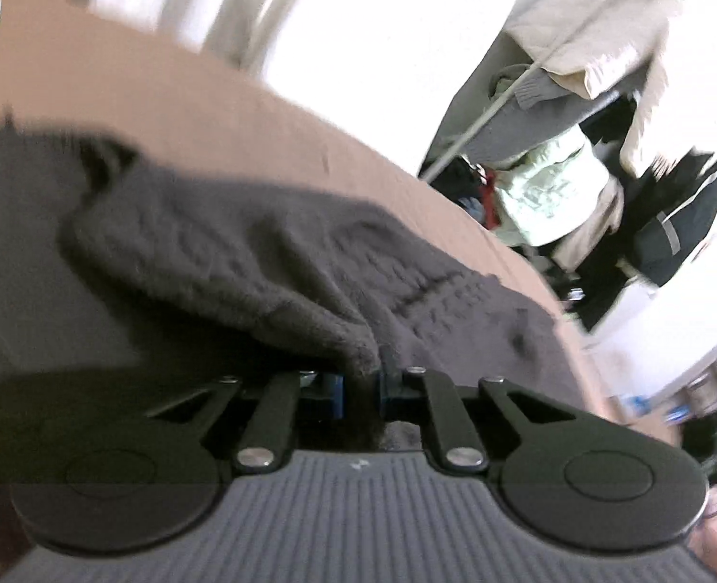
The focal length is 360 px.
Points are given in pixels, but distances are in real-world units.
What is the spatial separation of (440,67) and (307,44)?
0.323 meters

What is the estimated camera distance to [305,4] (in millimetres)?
472

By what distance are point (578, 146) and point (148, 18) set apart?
130.5 cm

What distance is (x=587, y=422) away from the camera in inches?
2.50

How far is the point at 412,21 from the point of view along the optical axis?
58.1 cm

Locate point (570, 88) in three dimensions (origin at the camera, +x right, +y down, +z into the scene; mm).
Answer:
(559, -526, 687)

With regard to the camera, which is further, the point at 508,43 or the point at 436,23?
the point at 508,43

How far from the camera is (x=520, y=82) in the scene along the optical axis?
31.59 inches

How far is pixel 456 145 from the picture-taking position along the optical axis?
0.958m

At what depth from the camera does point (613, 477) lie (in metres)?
0.046

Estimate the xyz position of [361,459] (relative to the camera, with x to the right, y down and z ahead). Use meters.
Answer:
(0.001, 0.032, 0.063)

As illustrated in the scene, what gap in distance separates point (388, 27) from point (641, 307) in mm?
2952

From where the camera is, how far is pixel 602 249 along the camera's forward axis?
131.3 cm

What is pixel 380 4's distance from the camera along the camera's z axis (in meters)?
0.534

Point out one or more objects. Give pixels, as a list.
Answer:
- brown bed sheet [172, 95]
- dark grey cable-knit sweater [239, 262]

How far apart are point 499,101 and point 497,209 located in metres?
0.439

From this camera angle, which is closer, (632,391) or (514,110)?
(514,110)
